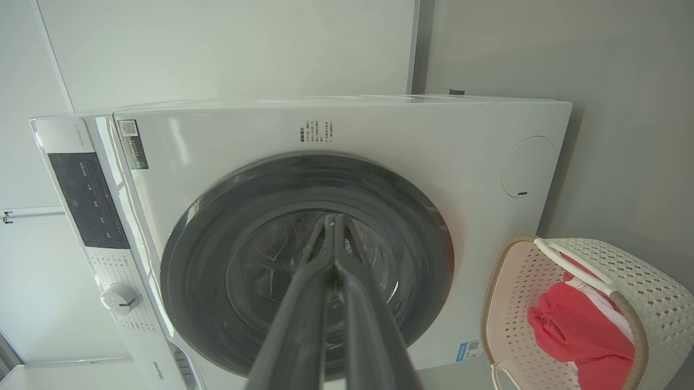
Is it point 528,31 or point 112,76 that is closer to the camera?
point 528,31

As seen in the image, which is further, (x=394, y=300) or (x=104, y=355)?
(x=104, y=355)

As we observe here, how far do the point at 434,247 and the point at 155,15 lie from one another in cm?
98.5

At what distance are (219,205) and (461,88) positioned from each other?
2.469 ft

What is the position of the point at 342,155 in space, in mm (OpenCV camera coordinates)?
(-8, -89, 391)

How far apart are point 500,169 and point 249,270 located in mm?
476

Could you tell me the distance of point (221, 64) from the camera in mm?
812

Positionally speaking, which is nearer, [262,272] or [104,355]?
[262,272]

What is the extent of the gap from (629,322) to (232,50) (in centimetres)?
104.7

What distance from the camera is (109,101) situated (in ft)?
2.672

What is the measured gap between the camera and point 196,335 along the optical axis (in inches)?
18.36

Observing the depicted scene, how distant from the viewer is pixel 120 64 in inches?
30.34

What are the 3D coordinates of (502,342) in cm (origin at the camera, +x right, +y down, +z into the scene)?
(30.7, 25.2, 52.3)

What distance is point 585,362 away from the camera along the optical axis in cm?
38.5

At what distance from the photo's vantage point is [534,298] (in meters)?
0.489

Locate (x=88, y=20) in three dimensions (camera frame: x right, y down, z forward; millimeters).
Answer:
(-748, -563, 715)

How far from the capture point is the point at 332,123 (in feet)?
1.297

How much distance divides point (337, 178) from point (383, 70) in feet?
2.216

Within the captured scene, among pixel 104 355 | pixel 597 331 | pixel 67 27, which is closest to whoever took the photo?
pixel 597 331

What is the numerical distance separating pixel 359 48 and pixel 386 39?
0.094 meters

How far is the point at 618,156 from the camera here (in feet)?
1.293

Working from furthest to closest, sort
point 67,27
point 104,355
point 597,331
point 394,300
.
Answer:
point 104,355 > point 67,27 > point 394,300 > point 597,331

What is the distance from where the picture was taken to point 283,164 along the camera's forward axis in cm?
38.1
